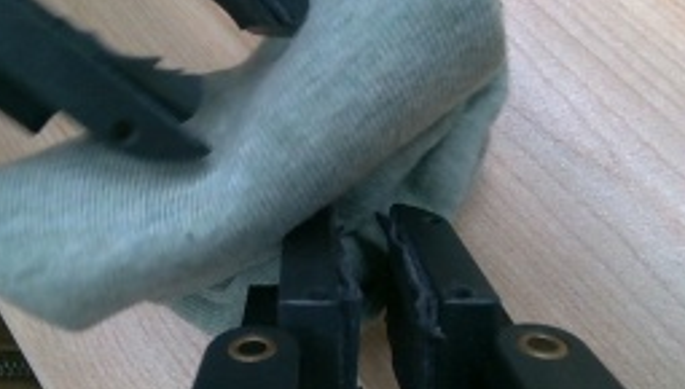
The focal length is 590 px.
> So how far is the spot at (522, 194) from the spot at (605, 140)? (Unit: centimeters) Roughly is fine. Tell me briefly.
From the spot at (522, 194) to the spot at (605, 140) it is 2 cm.
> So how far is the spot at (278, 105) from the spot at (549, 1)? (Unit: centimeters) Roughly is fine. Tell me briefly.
From the spot at (278, 105) to the spot at (549, 1) it is 9 cm.
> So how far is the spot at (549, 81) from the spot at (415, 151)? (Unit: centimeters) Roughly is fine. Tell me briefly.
From the spot at (549, 81) to the spot at (415, 151) it is 6 cm.
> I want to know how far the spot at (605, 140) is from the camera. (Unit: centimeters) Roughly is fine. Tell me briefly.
Relative to the camera, the spot at (605, 140) sits at a depth of 12 cm.
